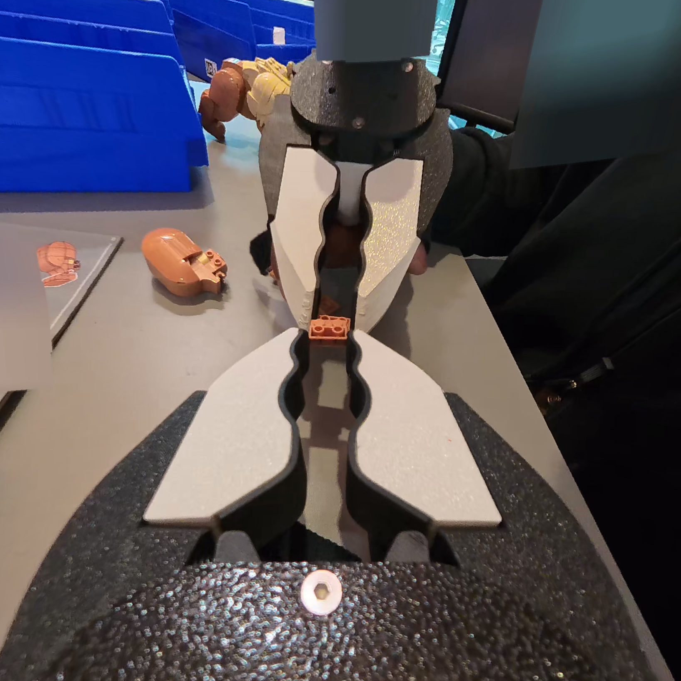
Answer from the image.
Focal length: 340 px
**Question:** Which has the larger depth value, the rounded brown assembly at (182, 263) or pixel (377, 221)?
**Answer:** The rounded brown assembly at (182, 263) is further.

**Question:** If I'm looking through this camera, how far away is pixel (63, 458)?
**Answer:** Estimated at 15.2 centimeters.

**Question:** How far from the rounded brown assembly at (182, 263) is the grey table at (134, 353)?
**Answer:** Around 6.6 centimeters, point to point.

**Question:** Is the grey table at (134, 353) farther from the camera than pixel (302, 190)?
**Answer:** Yes

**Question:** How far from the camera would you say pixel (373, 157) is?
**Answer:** Around 18.5 centimeters.

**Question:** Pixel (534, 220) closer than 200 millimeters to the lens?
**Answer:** No

